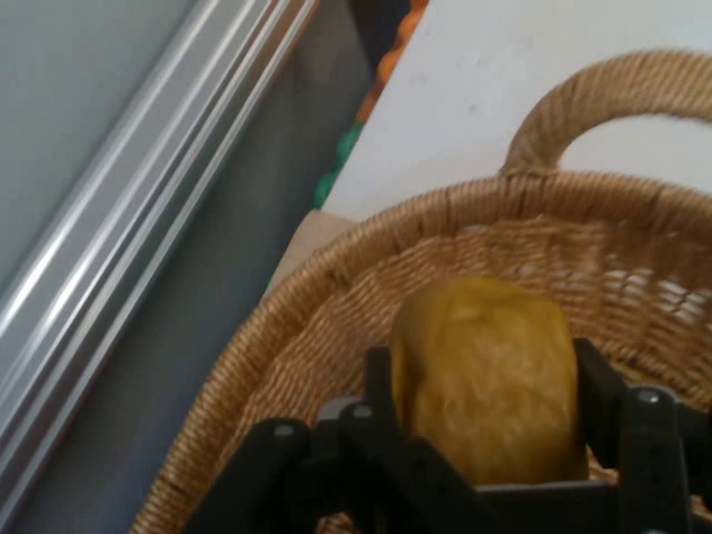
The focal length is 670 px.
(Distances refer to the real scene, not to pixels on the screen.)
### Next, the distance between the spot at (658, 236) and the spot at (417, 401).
17 centimetres

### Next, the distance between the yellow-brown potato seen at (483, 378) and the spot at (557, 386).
2 centimetres

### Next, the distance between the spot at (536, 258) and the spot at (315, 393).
11 centimetres

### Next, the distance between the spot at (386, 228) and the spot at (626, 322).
11 centimetres

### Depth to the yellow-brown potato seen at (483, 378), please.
15 centimetres

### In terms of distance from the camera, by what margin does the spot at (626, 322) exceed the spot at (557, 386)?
13 centimetres

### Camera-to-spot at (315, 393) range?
30 centimetres

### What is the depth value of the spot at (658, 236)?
28 centimetres

